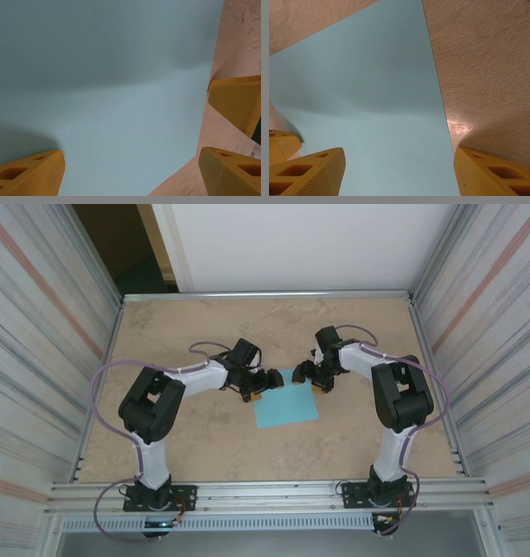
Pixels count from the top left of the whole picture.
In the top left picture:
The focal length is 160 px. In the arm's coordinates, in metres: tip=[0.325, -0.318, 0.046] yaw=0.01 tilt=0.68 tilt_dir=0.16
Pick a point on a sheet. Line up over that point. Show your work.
Sheet: at (110, 82)
Spot straight below the gripper: (105, 133)
Offset right in the picture ≈ 0.004 m
Offset up in the picture ≈ 0.038 m
Picture right, in the arm's axes = (cos(yaw), sin(yaw)) = (cos(0.01), sin(0.01)) = (1.000, 0.010)
Picture up, in the arm's axes = (-sin(yaw), cos(yaw)) = (-0.010, 1.000)
Move = offset right × picture right + offset up × picture up = 0.004 × (1.000, 0.010) + 0.038 × (-0.010, 1.000) = (0.004, 0.038) m
Goal = tip + move = (0.325, -0.318) + (0.004, 0.038) = (0.329, -0.280) m
Length of the move = √(0.004² + 0.038²) = 0.038 m
Lined up already (within 0.02 m)? 0.038 ≥ 0.02, so no
